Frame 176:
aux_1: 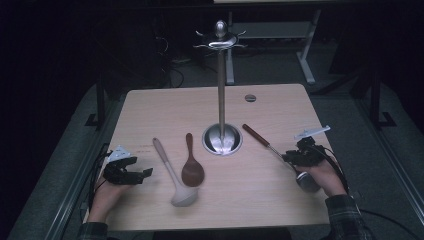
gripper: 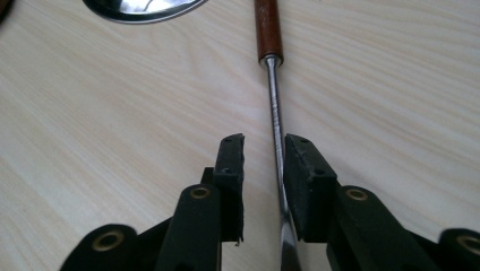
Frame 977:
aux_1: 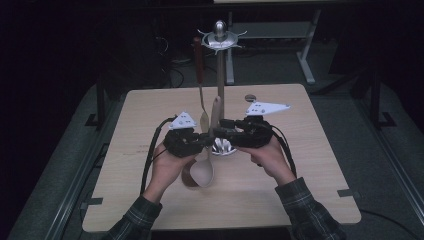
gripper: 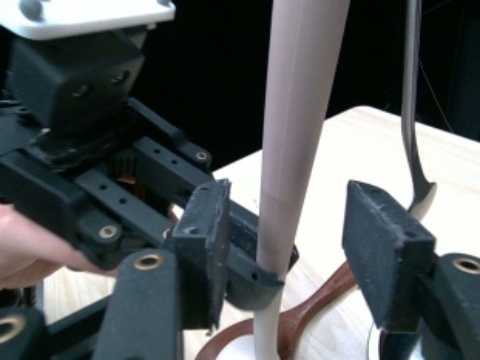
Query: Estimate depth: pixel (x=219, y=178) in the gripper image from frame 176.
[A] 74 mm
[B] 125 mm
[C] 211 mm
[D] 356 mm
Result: [A]
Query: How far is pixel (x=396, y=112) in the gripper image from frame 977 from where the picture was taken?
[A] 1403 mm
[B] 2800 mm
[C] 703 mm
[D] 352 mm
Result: [A]
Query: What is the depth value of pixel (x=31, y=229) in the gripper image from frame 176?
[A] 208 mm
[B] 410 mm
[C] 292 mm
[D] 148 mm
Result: [D]
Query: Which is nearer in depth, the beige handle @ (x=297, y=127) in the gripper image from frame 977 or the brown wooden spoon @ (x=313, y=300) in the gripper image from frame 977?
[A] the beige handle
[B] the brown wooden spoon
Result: [A]
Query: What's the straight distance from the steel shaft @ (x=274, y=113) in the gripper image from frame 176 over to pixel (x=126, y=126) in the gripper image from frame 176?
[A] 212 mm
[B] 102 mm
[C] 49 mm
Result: [B]
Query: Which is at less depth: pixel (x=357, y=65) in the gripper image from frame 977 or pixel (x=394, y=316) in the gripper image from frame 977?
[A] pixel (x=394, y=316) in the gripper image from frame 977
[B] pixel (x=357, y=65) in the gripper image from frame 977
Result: [A]
